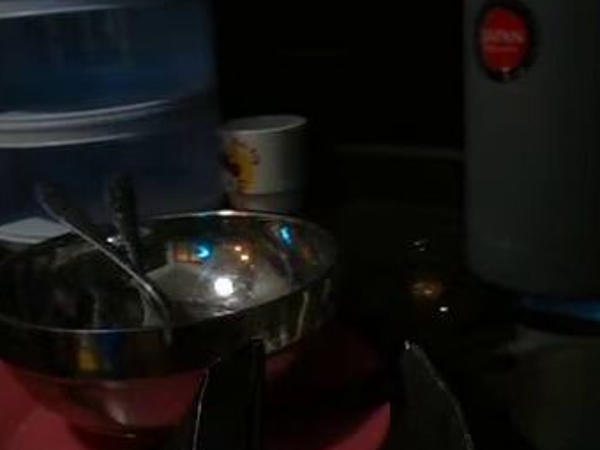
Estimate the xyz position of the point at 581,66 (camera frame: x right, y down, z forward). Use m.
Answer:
(0.153, -0.086, 0.392)

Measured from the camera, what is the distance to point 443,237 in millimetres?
552

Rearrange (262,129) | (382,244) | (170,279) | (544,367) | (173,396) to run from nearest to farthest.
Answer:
(173,396), (170,279), (544,367), (382,244), (262,129)

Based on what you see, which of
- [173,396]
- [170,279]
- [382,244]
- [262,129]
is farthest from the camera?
[262,129]

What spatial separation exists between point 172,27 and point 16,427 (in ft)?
1.213

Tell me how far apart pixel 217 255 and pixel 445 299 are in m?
0.165

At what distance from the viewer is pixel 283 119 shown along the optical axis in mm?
659

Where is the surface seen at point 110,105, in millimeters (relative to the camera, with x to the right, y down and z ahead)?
(-152, -96, 564)

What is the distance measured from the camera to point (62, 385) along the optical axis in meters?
0.273

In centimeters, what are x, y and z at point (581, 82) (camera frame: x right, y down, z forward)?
(15.4, -7.8, 39.5)

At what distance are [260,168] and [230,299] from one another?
0.270 m

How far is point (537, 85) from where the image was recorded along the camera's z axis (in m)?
0.403

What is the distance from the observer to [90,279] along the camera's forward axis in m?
0.367

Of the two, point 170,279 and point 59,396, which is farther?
point 170,279

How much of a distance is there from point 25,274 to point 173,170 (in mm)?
273

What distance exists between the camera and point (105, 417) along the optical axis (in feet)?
0.919

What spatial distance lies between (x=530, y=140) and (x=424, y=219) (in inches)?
7.17

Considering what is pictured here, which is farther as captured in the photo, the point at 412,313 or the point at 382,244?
the point at 382,244

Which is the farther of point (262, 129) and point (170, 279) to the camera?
point (262, 129)

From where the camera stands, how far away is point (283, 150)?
0.615 m

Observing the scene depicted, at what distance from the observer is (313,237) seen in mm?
351

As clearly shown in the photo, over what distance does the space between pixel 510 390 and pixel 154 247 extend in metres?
0.231

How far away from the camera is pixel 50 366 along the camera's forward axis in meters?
0.271
